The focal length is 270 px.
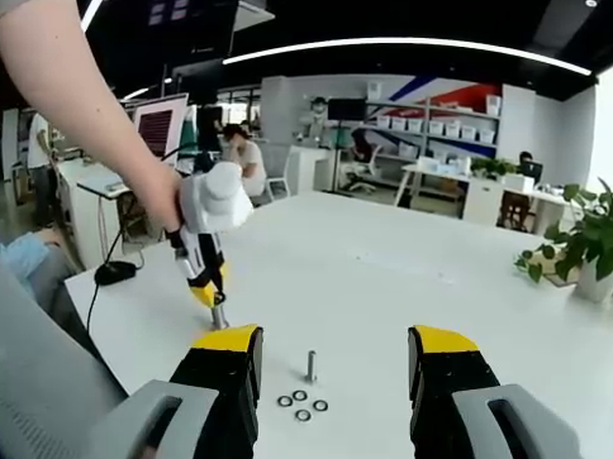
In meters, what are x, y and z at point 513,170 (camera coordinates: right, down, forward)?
(2.378, -0.653, 2.360)

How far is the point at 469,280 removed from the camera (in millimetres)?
563

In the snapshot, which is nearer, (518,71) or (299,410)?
(299,410)

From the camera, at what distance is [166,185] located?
270 mm

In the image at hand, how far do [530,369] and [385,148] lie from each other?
506.0cm

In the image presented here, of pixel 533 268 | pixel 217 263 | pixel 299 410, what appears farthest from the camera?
pixel 533 268

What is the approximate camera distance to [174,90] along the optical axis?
113.4 centimetres

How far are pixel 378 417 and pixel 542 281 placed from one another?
2.087 ft

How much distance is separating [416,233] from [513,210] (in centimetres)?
297.1

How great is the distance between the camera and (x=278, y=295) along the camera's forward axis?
19.95 inches

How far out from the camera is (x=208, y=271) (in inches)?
13.28

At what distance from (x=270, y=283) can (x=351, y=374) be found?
27.0cm

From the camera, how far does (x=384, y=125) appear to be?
4.785 m

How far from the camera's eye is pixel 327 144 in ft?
14.542

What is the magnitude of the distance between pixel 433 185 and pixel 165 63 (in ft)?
14.955

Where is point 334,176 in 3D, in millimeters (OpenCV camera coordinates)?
(441, -826, 4094)

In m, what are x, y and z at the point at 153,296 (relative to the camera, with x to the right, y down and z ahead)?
(-0.303, 0.136, 0.457)

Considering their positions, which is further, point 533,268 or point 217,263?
point 533,268

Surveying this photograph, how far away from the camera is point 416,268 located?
62.2 cm

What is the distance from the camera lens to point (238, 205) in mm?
280

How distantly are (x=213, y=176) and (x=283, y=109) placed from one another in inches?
236.56

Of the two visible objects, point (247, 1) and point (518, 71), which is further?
point (518, 71)

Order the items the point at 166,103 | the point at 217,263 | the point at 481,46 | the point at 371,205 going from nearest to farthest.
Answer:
the point at 217,263 < the point at 166,103 < the point at 371,205 < the point at 481,46
